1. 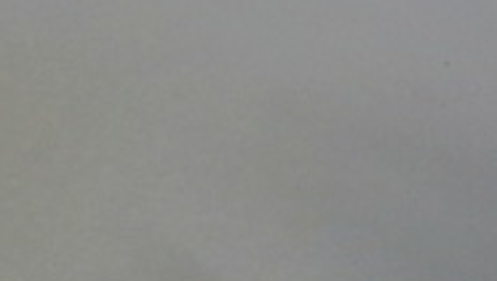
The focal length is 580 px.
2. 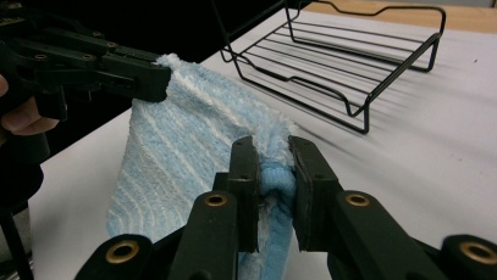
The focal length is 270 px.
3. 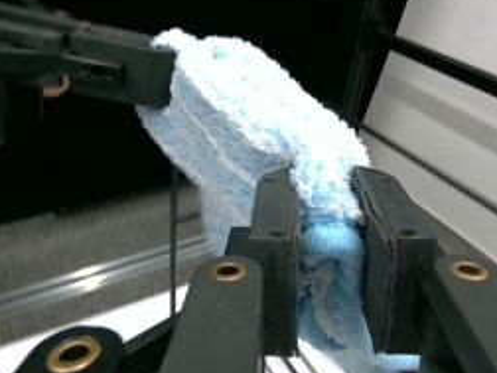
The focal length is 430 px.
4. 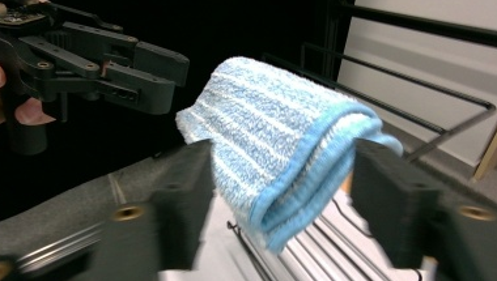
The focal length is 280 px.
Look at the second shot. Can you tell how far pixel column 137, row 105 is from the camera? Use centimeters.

17.6 centimetres.

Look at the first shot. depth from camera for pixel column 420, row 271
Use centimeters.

15.6 centimetres.

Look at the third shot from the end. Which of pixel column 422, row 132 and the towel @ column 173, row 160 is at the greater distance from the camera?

Pixel column 422, row 132.

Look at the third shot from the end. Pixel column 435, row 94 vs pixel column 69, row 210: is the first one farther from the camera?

No.

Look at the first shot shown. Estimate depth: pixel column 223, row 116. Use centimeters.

20.8 centimetres.

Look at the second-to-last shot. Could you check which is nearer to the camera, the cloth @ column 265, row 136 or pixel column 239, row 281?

Pixel column 239, row 281.

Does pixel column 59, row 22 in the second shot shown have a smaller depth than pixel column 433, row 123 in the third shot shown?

Yes.

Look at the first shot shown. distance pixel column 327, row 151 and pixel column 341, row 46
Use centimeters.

5.3 centimetres.

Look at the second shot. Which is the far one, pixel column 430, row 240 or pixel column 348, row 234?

Pixel column 430, row 240.

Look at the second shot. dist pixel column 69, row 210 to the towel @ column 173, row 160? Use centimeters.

21.6 centimetres.

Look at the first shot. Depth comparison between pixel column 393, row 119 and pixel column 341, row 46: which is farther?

Pixel column 341, row 46.

